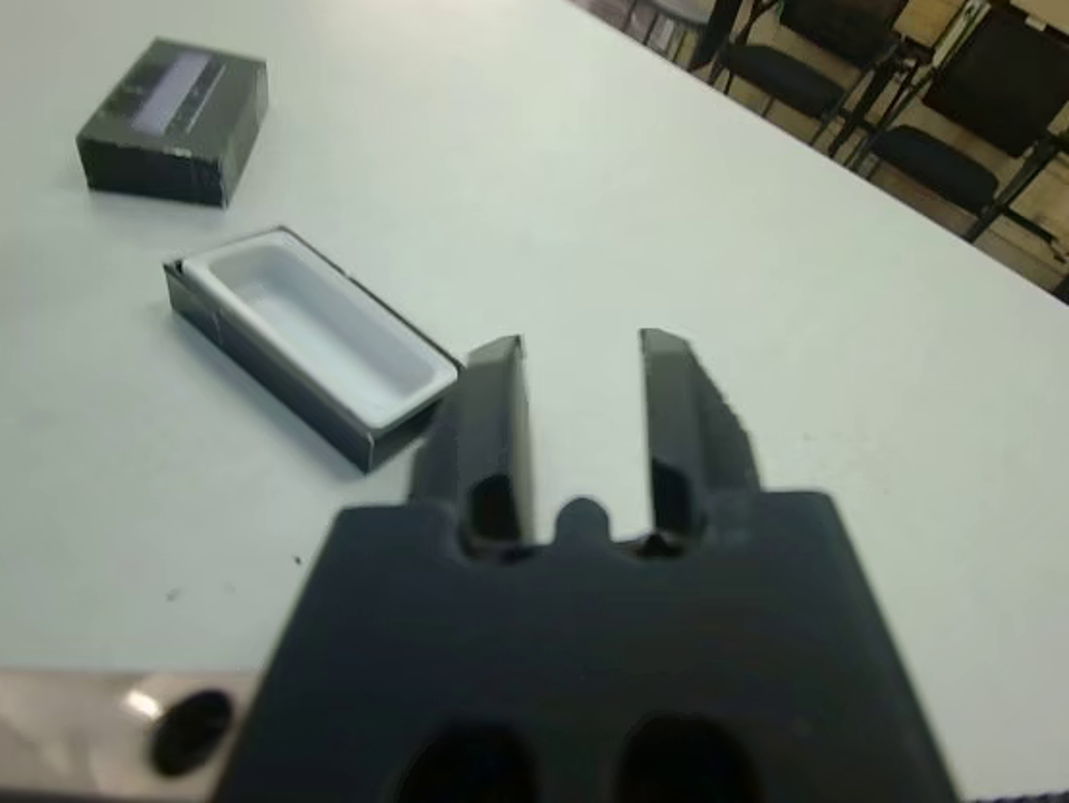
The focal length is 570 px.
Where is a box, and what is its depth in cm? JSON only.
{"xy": [315, 329], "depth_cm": 22.7}
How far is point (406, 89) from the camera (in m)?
0.398
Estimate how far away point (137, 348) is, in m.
0.197
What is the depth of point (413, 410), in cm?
19.5
